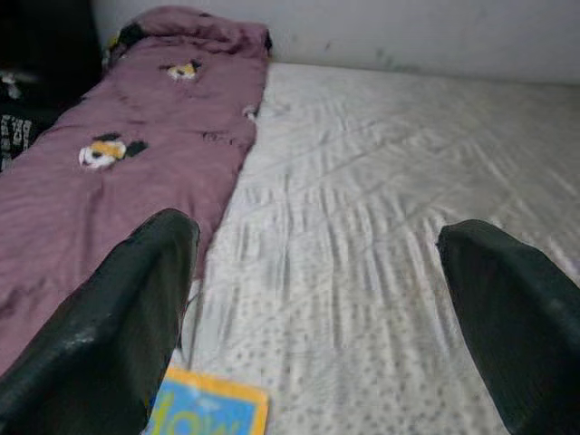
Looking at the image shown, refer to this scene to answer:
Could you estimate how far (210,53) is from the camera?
3.848ft

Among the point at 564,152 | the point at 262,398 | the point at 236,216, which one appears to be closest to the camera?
the point at 262,398

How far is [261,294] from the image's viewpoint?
1.691 ft

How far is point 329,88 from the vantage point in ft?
3.745

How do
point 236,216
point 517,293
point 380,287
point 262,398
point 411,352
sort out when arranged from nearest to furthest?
point 517,293 → point 262,398 → point 411,352 → point 380,287 → point 236,216

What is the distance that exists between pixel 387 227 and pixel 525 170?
434mm

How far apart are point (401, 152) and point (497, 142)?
0.957 ft

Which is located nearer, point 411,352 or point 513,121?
point 411,352

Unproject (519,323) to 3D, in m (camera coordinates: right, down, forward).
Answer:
(0.042, 0.020, 0.068)

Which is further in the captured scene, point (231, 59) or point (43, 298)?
point (231, 59)

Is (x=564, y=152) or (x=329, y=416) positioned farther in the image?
(x=564, y=152)

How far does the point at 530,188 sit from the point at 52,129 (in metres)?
1.044

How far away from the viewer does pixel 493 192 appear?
75.8 centimetres

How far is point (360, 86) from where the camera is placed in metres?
1.177

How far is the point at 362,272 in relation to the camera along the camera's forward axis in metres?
0.560

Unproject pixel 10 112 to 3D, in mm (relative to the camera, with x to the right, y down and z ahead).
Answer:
(-767, -276, 996)

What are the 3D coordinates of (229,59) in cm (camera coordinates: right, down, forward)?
(-19.7, -49.0, 115.7)

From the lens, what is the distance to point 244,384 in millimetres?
415

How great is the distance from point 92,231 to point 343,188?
1.466ft

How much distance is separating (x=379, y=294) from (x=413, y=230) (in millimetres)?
170

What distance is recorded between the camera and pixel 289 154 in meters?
0.813

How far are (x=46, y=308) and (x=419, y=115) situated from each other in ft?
3.182

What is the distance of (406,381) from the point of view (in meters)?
0.432
